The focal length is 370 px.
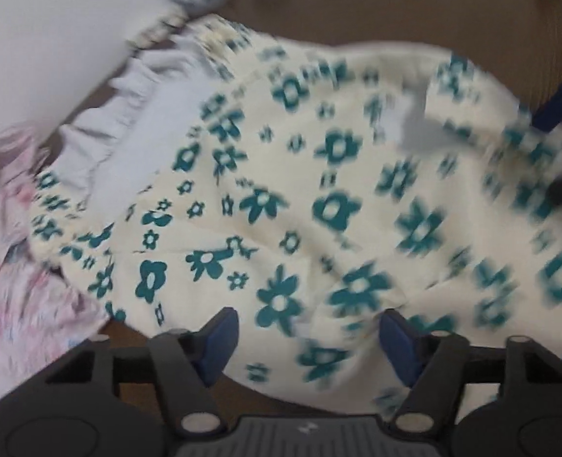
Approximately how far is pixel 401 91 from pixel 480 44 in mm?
130

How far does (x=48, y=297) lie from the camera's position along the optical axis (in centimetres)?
26.6

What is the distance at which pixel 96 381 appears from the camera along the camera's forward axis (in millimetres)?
71

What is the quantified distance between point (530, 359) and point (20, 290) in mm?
365

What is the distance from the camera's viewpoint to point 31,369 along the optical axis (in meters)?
0.228

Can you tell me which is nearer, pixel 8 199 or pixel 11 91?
pixel 8 199

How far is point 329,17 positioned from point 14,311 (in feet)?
1.560

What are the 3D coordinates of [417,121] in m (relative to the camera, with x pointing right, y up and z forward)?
(0.098, 0.078, 0.246)

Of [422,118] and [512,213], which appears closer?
[512,213]

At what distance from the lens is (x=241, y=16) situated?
49.6cm

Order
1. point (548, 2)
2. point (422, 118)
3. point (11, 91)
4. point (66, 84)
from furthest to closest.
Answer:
point (66, 84), point (11, 91), point (548, 2), point (422, 118)

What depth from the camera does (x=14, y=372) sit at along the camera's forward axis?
223mm

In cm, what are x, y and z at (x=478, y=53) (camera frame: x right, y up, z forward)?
(18.7, 17.0, 28.6)

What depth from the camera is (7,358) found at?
0.229 meters

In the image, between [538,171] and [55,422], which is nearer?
[55,422]

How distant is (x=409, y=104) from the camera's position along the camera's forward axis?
0.257m

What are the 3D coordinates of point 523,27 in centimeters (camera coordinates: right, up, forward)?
(26.1, 22.4, 29.2)

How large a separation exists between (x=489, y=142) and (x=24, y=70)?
1.983 ft

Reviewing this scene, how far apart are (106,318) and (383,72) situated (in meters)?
0.289

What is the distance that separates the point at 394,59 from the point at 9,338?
1.320 ft

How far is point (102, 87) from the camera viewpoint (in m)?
0.528

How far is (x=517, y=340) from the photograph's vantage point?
0.085m

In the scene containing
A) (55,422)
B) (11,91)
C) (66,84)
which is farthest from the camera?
(66,84)
